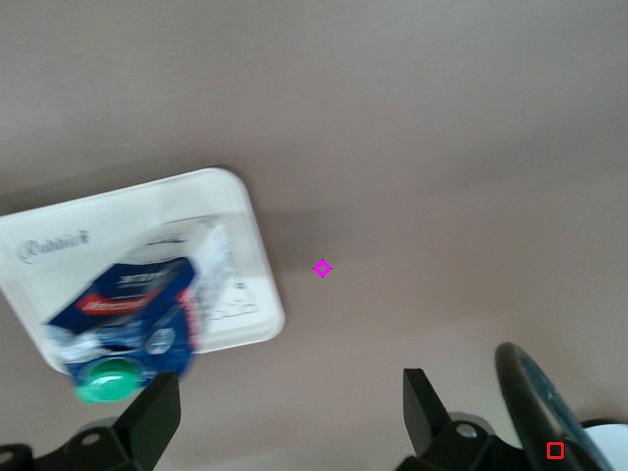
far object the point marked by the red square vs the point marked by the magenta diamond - the point marked by the magenta diamond
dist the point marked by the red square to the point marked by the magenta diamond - 35.5 cm
